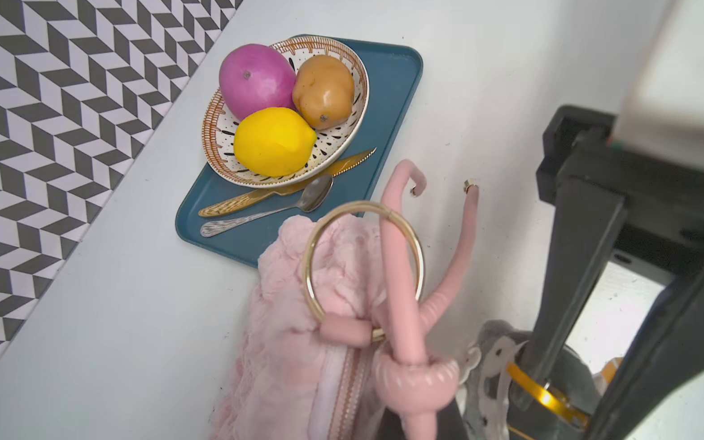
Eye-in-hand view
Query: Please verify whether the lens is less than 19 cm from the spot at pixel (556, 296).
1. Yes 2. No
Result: 1.
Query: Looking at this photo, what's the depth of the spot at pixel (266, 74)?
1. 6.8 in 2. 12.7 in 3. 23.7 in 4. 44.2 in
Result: 2.
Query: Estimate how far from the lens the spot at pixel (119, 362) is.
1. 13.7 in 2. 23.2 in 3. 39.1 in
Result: 1.
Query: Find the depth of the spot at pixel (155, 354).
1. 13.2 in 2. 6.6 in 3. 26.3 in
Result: 1.
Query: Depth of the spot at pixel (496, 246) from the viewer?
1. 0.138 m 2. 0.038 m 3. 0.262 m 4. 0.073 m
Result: 3.
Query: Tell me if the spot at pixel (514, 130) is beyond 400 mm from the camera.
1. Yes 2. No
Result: 2.
